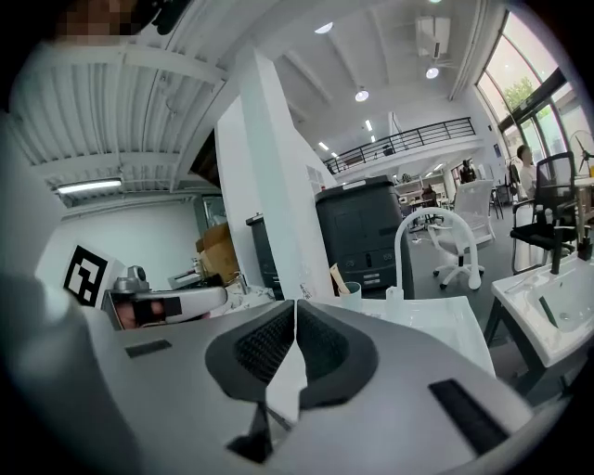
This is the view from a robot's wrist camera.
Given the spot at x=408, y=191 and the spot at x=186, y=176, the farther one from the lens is the spot at x=408, y=191.
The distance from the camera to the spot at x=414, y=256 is 6 ft.
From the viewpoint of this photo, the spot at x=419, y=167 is 14 ft away.
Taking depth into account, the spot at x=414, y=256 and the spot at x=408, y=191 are 13 ft apart.
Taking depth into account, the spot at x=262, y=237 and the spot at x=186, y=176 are 8 ft apart.
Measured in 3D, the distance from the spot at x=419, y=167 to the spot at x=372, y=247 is 21 ft.
